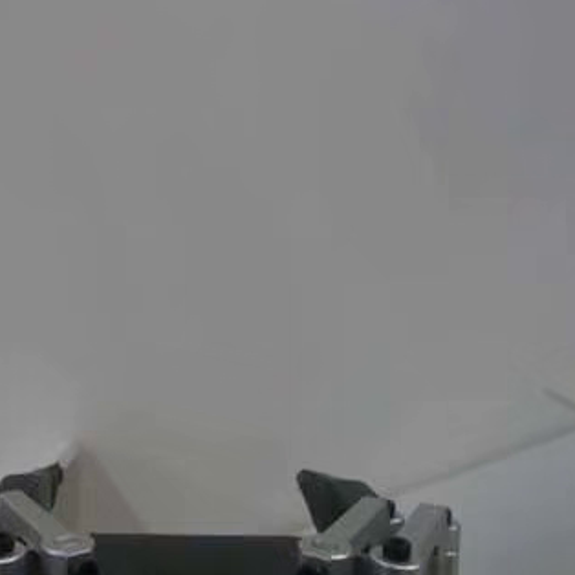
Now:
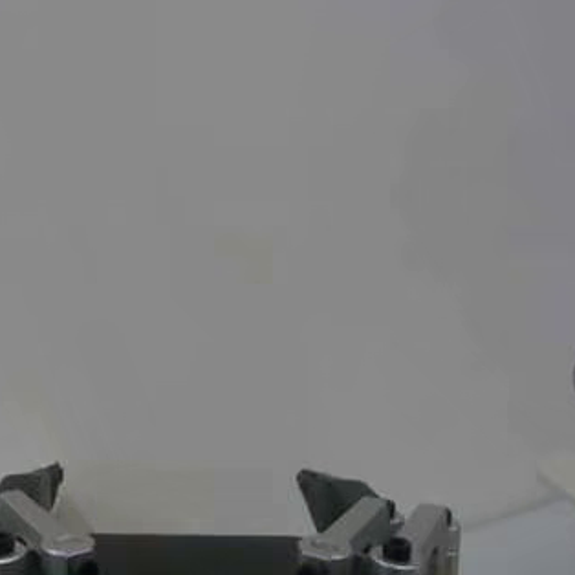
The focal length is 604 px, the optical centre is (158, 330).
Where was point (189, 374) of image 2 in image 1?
[199, 321]
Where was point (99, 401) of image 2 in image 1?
[111, 351]
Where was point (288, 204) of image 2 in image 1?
[294, 144]
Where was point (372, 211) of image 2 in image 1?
[380, 149]
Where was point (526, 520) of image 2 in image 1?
[536, 453]
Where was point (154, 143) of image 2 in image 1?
[157, 88]
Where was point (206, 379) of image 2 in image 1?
[216, 325]
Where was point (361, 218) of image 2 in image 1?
[369, 157]
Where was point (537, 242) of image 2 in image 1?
[548, 174]
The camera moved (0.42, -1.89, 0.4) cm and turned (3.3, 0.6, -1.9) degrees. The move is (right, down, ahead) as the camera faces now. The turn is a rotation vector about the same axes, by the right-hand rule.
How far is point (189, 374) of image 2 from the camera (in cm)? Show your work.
Match in image 1: (199, 321)
Lens distortion: small
Without the rotation = (199, 321) rotated by (-3.3, -0.6, 1.9) degrees = (192, 357)
Parallax in y = 357 - 374 = -17 px
Pixels from centre = 357 - 330 = 27 px
Depth = (focal length · move down - pixels from centre · move ahead) / parallax = (604 · (-1.89) - 27 · 0.4) / (-17) = (-1141.56 - 10.8) / (-17) = -1152.36 / (-17) = 67.8 cm
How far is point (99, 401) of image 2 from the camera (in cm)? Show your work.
Match in image 1: (111, 351)
Lens distortion: small
Without the rotation = (111, 351) rotated by (-3.3, -0.6, 1.9) degrees = (103, 384)
Parallax in y = 384 - 401 = -17 px
Pixels from centre = 384 - 330 = 54 px
Depth = (focal length · move down - pixels from centre · move ahead) / parallax = (604 · (-1.89) - 54 · 0.4) / (-17) = (-1141.56 - 21.6) / (-17) = -1163.16 / (-17) = 68.4 cm
